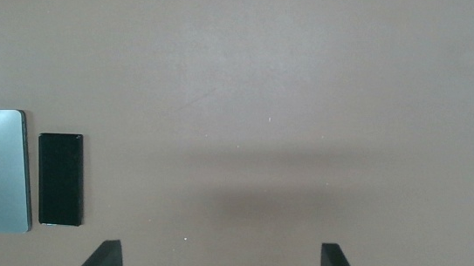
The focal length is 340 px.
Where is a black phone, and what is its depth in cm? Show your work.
Location: (60, 178)
Opposite edges: (61, 133), (61, 224)
Span in pixels = 224 - 133 = 91 px
Actual span: about 15.7 cm
Distance = focal length * actual span / span in pixels = 340 * 15.7 / 91 = 58.7 cm
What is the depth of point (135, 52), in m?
0.554
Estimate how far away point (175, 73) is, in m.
0.555
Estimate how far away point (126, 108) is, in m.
0.562
